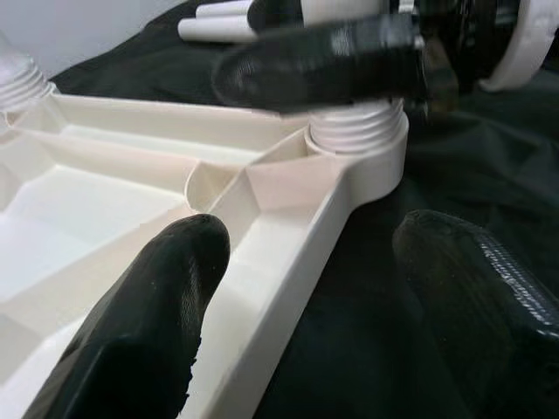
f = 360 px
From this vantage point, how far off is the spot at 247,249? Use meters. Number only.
0.194
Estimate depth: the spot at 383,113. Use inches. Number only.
6.5
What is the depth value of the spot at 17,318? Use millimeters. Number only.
165
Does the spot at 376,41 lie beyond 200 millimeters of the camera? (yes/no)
no
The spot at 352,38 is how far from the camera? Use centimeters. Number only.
11.5
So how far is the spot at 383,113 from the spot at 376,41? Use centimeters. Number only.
5.4
